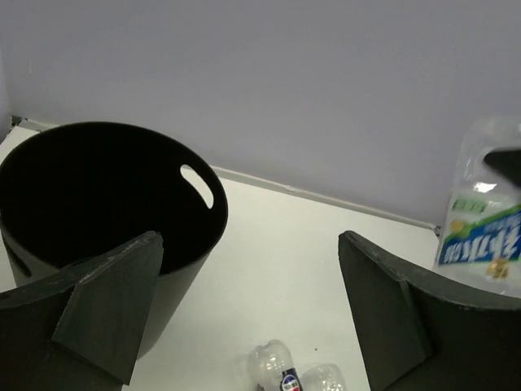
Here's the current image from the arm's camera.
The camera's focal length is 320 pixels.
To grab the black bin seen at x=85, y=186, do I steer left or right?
I'm going with left.
